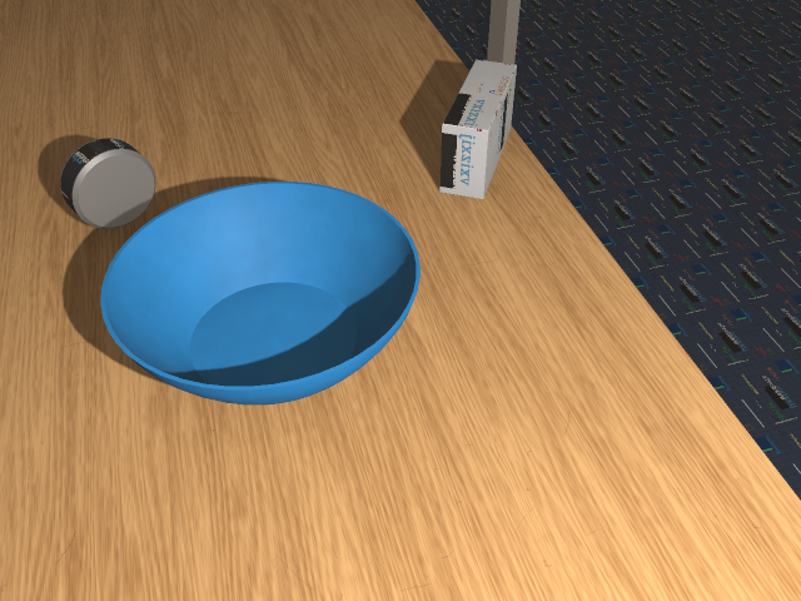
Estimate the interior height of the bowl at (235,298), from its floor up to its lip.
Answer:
0.074 m.
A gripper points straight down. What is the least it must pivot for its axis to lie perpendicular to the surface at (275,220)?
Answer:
57°.
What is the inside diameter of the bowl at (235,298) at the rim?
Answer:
0.241 m.
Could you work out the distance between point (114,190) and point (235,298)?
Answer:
0.174 m.
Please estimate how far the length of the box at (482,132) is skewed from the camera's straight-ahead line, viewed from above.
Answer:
17°.
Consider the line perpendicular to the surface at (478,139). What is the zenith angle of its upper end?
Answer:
90°.
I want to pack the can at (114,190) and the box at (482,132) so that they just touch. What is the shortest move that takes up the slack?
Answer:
0.287 m.
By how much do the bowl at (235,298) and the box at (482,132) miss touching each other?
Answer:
0.140 m.
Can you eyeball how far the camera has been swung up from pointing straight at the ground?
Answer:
47°.
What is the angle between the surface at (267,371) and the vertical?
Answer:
90°.
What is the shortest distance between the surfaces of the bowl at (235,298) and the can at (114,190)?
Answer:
0.107 m.
